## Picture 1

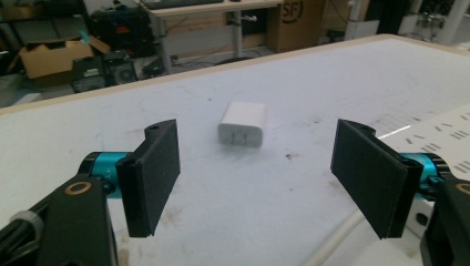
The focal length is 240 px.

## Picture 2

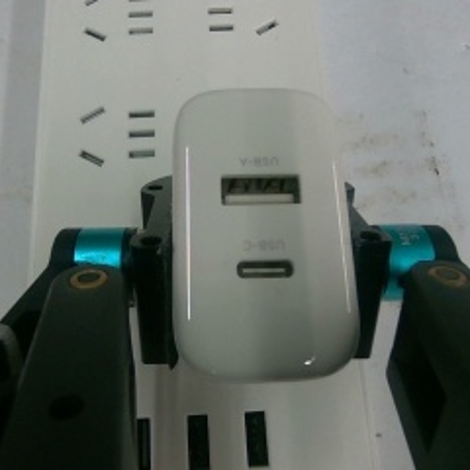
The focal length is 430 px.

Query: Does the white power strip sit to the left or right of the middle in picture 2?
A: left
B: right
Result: A
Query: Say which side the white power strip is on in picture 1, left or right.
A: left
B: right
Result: B
